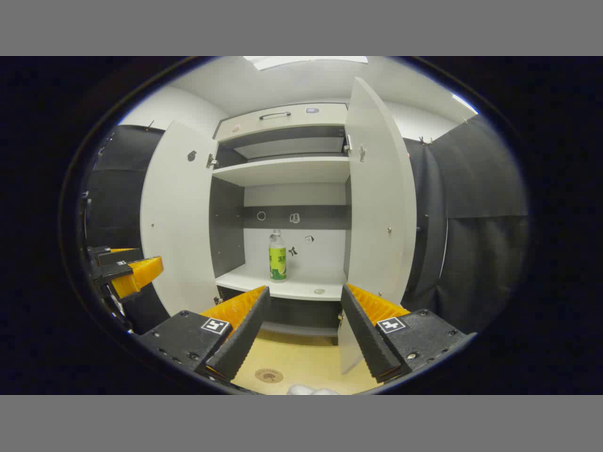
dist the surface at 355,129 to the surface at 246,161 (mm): 575
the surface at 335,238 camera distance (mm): 626
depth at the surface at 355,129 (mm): 272
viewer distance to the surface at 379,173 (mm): 189
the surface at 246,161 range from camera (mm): 655
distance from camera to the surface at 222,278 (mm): 508
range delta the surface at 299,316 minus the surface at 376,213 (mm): 362
